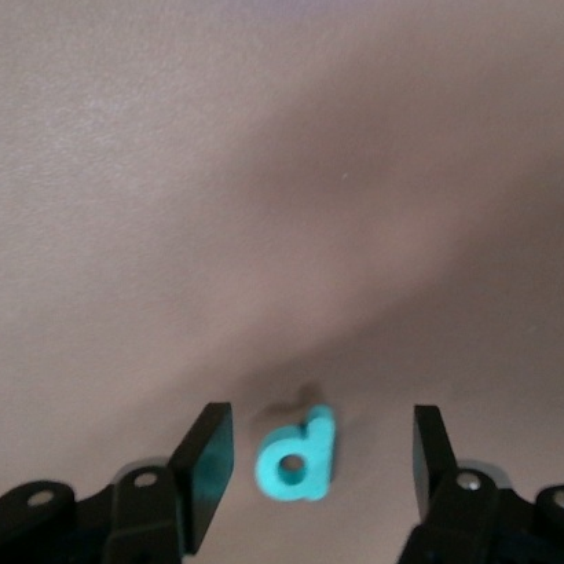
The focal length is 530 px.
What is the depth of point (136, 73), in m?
0.16
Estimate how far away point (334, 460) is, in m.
0.19
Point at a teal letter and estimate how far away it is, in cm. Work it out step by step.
Position in the image: (304, 480)
Endpoints: (260, 448), (332, 455)
Span in pixels = √((332 - 260)² + (455 - 448)²) = 72 px
Actual span ≈ 2.4 cm
Depth = focal length × actual span / span in pixels = 530 × 2.4 / 72 = 17.7 cm
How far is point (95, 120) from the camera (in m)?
0.16
